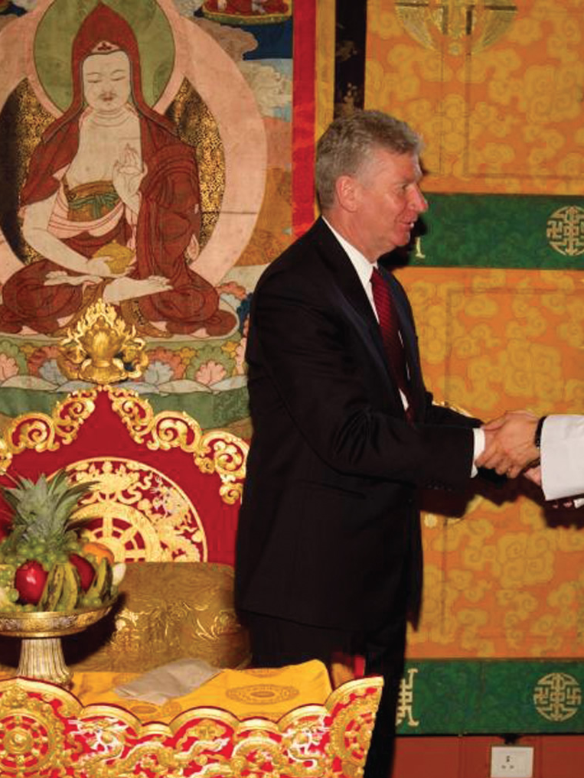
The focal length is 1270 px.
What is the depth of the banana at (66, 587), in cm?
228.9
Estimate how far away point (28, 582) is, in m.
2.264
